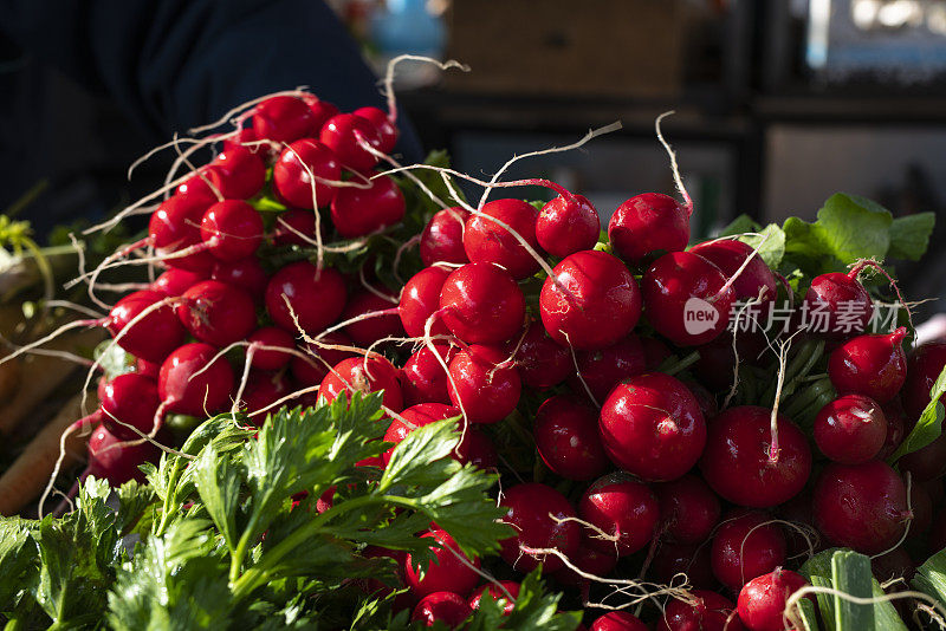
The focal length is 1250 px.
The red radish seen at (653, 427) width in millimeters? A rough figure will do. 35
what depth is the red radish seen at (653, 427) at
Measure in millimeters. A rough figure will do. 391
